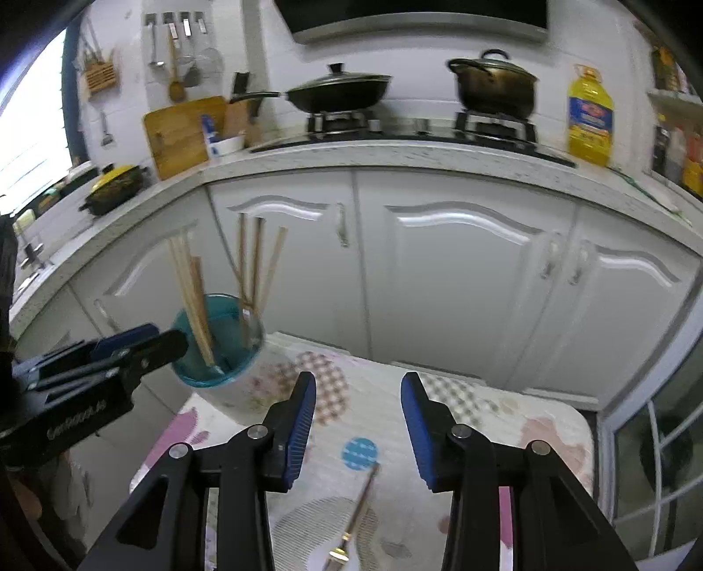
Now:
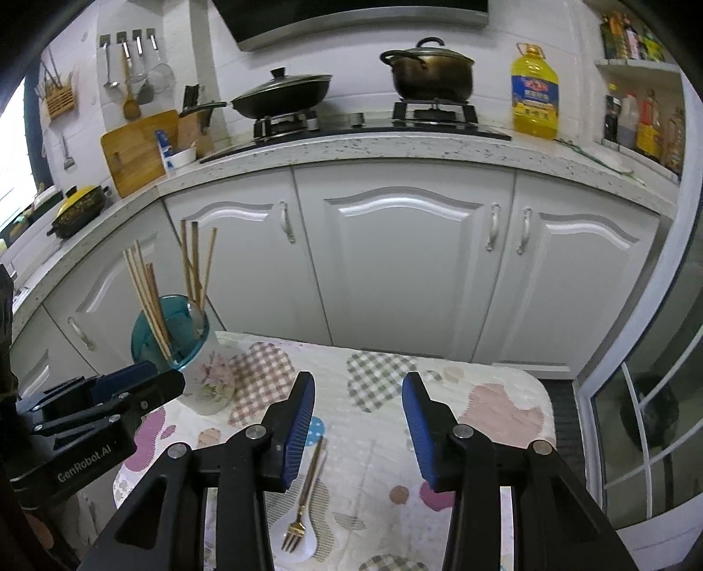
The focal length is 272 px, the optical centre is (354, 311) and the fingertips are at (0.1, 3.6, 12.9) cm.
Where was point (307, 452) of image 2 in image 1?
[357, 475]
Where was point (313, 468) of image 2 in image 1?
[364, 494]
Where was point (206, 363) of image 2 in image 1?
[256, 376]
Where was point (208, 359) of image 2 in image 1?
[259, 370]
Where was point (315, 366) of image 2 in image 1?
[368, 384]
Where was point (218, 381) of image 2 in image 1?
[265, 393]
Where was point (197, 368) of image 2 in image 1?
[246, 380]
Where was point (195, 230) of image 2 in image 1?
[260, 227]
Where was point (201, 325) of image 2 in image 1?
[255, 333]
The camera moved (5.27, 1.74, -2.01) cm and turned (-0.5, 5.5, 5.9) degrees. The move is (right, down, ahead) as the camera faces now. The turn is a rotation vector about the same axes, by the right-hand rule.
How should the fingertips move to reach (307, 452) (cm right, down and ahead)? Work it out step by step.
Same point in image 1: (357, 475)
Lens distortion: too large to triangulate
Depth ≈ 28.6 cm
Right of the camera ≈ -5.5 cm
Down from the camera ≈ 16.5 cm
From the fingertips = (right, down, depth) - fingertips = (-5.5, 16.5, 28.6) - (0.1, 3.6, 12.9) = (-5.6, 12.9, 15.7) cm
Between the fingers? no
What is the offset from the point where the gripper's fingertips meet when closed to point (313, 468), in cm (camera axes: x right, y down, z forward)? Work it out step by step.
Same point in image 1: (364, 494)
Lens distortion: too large to triangulate
Depth ≈ 26.9 cm
Right of the camera ≈ -4.7 cm
Down from the camera ≈ 17.8 cm
From the fingertips = (right, down, depth) - fingertips = (-4.7, 17.8, 26.9) - (0.1, 3.6, 12.9) = (-4.8, 14.2, 14.0) cm
Between the fingers? no
